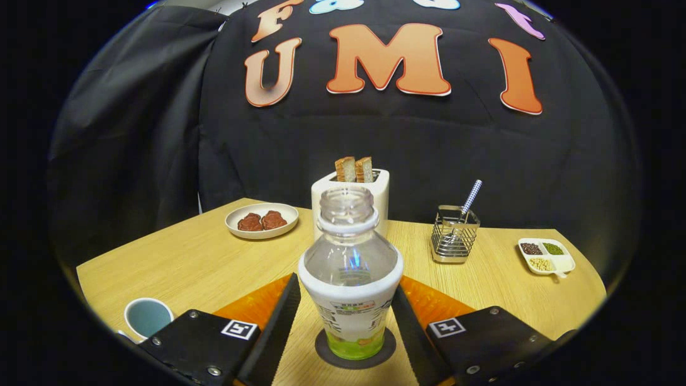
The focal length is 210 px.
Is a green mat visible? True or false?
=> False
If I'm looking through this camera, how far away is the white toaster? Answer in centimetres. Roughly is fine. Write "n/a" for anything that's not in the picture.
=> 31 cm
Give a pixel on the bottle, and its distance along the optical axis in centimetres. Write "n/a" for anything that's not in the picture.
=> (350, 273), 9 cm
